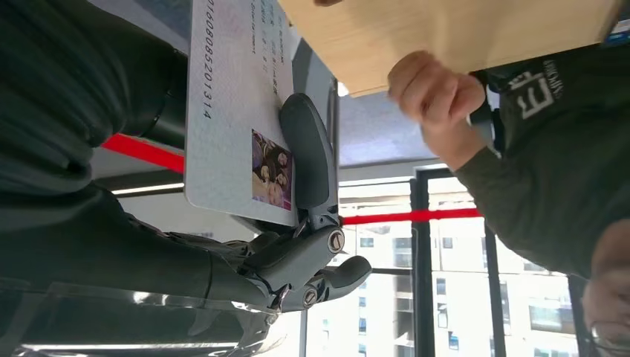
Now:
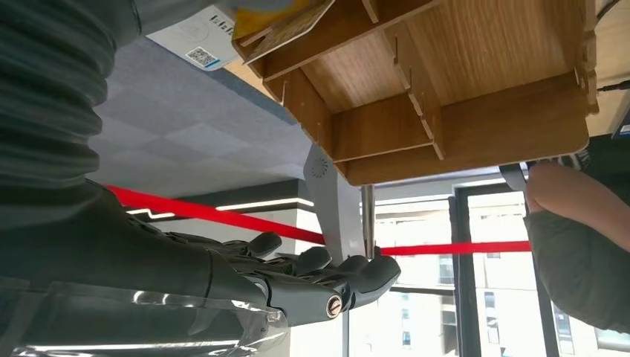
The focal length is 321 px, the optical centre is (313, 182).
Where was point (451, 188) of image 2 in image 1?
[412, 170]
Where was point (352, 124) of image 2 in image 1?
out of view
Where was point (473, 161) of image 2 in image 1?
out of view
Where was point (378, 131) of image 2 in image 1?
out of view
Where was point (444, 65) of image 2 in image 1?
out of view
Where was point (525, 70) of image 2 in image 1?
out of view
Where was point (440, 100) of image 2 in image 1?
out of view
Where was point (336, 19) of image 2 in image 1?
out of view
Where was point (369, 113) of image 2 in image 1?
out of view
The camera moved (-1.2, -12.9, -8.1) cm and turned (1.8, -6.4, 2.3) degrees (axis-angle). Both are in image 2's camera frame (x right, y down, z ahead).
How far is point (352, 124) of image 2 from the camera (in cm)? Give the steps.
Same point in image 1: out of view, so can't triangulate
Depth ≈ 30.9 cm
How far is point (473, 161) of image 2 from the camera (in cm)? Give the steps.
Same point in image 1: out of view, so can't triangulate
Depth ≈ 25.4 cm
